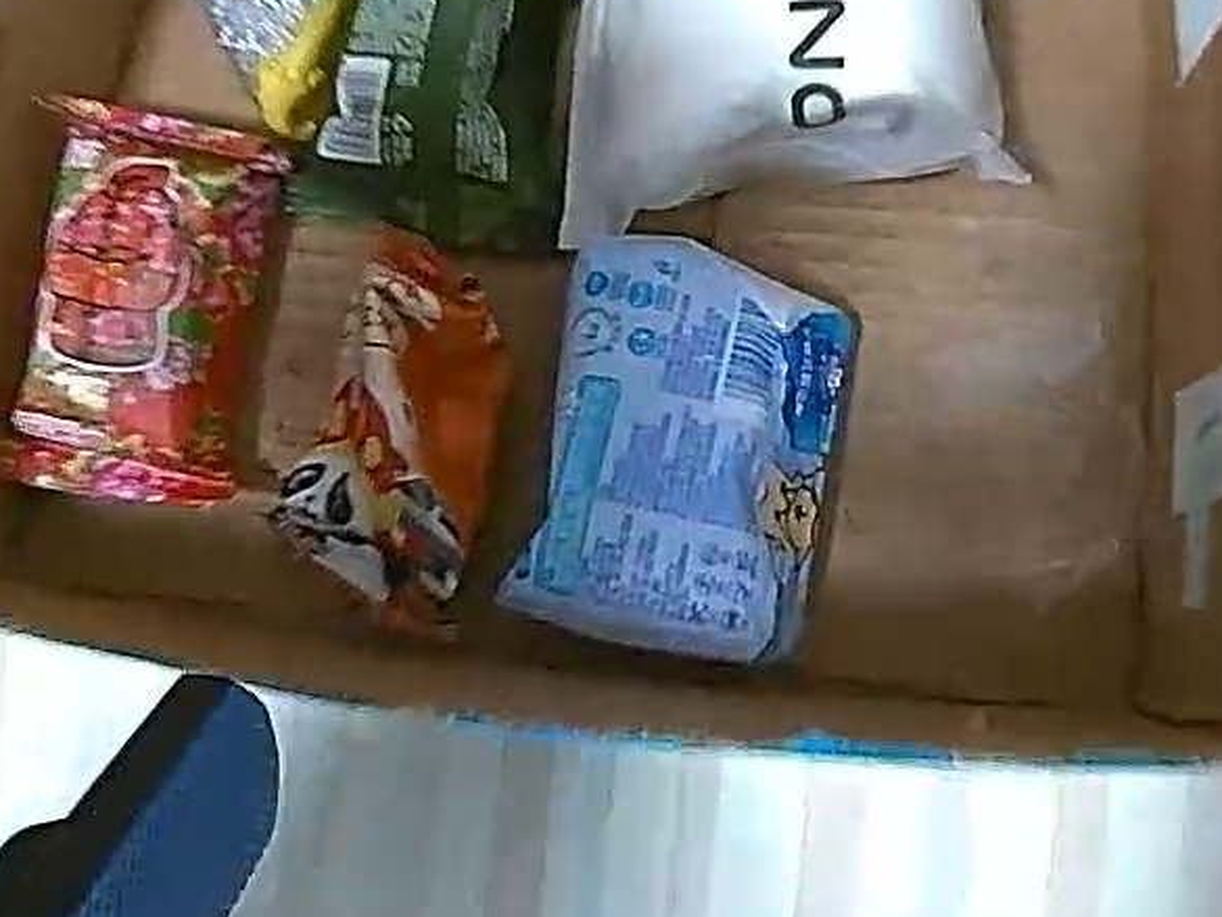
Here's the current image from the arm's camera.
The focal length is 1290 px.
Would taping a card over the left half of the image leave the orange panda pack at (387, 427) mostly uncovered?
No.
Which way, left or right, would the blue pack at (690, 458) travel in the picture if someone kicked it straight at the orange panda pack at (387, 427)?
Left.
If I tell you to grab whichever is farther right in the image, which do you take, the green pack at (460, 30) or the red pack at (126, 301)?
The green pack.
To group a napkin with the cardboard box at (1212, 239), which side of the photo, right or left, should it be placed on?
Right.
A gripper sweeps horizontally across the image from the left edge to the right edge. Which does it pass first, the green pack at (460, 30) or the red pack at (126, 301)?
The red pack.
